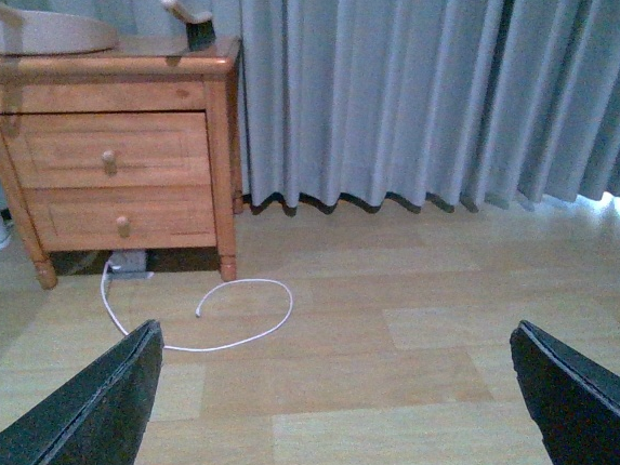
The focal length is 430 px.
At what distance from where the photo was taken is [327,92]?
110.0 centimetres

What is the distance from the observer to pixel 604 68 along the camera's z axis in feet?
3.650

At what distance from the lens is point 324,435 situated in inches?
27.06

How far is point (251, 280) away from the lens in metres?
1.052

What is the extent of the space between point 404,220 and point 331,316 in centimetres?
51.3

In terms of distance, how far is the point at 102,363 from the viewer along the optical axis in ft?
0.266

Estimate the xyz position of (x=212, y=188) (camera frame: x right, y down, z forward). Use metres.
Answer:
(-0.206, -0.092, 0.906)

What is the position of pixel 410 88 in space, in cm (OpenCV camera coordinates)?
(26.0, -37.5, 112.9)

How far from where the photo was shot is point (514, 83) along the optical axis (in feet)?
3.769

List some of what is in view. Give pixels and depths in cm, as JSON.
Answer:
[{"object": "curtains", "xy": [439, 84], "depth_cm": 112.3}]

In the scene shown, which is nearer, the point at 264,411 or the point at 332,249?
the point at 264,411

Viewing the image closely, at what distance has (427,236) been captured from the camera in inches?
49.31

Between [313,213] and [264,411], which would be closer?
[264,411]

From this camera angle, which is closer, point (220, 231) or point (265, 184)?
point (220, 231)

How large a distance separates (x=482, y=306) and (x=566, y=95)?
0.631 metres

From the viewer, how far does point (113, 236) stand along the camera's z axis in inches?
36.77

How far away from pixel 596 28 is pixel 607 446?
1.325 metres

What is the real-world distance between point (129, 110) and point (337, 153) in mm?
571
